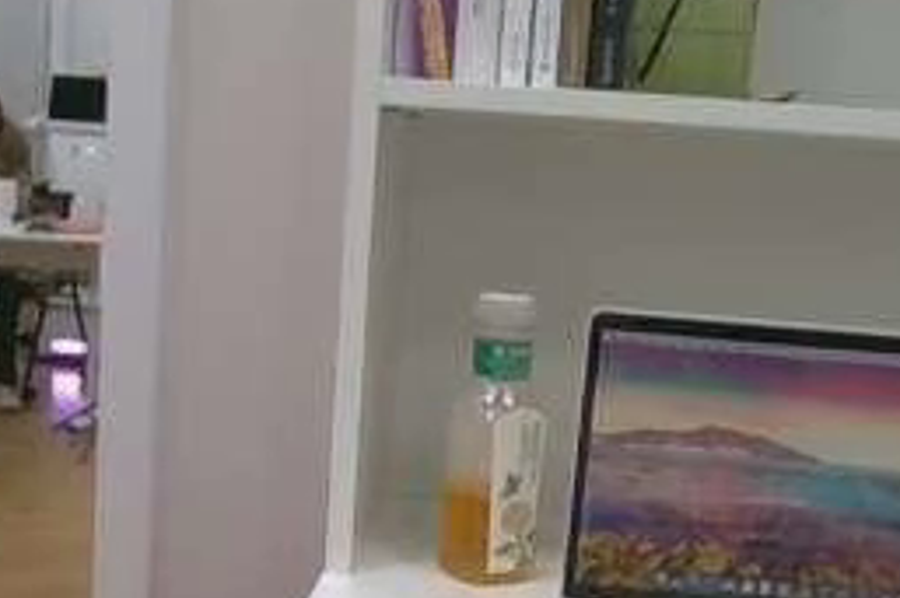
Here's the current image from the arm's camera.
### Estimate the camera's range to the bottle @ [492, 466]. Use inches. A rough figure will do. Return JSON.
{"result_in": 38}

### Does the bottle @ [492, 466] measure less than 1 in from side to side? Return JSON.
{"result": false}

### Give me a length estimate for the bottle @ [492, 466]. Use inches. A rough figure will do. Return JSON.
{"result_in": 8}

